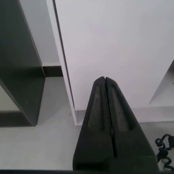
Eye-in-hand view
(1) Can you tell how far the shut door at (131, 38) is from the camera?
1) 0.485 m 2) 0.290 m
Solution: 2
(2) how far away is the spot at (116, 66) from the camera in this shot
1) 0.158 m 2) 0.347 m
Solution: 2
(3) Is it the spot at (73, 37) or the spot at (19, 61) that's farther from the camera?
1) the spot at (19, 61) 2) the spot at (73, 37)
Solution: 1
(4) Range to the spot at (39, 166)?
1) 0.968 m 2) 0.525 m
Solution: 2
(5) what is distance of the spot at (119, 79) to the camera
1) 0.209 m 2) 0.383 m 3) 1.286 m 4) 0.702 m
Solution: 2
